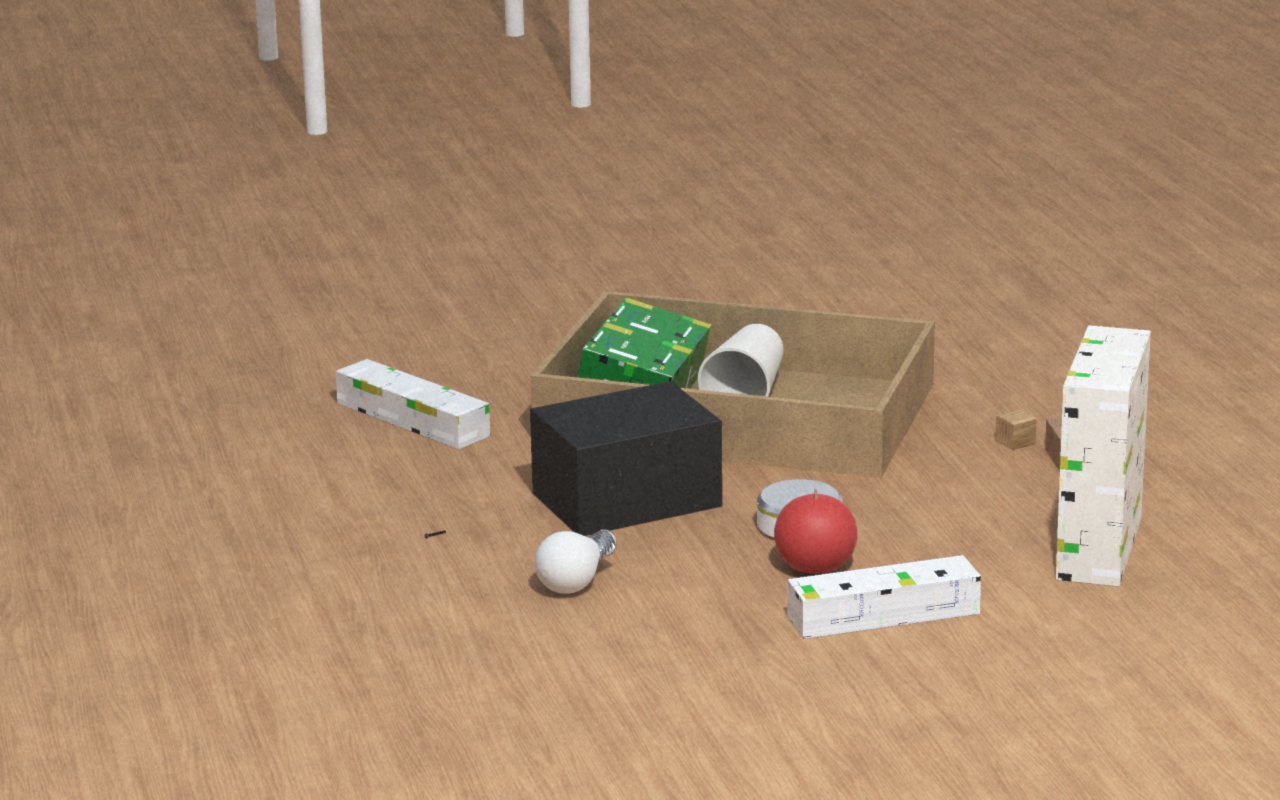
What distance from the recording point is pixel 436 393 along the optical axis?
334.3 centimetres

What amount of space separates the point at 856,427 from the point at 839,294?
0.53m

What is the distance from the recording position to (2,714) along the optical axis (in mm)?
2776

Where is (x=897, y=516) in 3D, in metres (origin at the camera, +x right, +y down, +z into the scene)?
(0.259, 0.117, 3.129)

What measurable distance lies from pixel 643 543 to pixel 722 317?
1.549ft

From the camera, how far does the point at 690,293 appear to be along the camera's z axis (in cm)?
372.0

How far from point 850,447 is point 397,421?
1.643ft

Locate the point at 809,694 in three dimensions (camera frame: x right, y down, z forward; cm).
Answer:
(15.2, 26.3, 278.6)

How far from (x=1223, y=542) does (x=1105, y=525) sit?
17.1 centimetres

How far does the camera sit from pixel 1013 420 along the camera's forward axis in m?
3.27

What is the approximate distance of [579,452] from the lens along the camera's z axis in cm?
306.1

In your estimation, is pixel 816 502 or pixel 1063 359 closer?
pixel 816 502

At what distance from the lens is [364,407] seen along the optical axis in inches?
133.53

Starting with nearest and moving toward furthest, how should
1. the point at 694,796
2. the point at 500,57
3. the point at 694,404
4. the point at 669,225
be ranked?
the point at 694,796, the point at 694,404, the point at 669,225, the point at 500,57

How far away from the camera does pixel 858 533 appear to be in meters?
3.09

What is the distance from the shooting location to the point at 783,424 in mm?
3226

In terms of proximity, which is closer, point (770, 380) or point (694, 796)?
point (694, 796)
